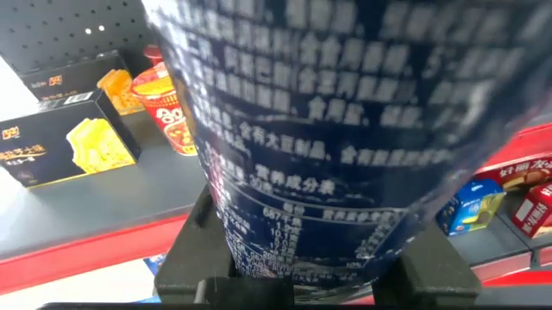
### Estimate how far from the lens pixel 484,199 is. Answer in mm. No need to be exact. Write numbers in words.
six hundred three millimetres

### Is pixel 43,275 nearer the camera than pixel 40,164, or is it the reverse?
pixel 43,275

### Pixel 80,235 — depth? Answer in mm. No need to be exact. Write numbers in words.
three hundred twelve millimetres

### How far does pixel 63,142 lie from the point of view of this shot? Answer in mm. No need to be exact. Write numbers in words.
three hundred forty-nine millimetres

